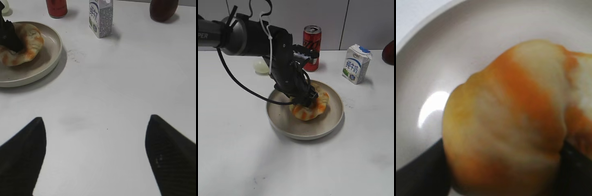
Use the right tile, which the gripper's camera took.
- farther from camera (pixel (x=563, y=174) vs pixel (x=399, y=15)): pixel (x=399, y=15)
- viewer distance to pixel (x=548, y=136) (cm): 9.1
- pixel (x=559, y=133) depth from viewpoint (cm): 9.4
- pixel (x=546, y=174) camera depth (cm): 8.7
